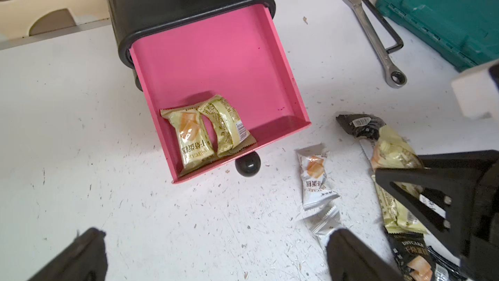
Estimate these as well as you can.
### If this image were shown on a transparent display and viewed from its back, is the black packet at x=360, y=125 to the right or left of the yellow packet at x=216, y=107?
Left

### To correct an aim that landed on the black packet at x=360, y=125 when the yellow packet at x=216, y=107 was the target, which way in the image should it move, right or left?
Left

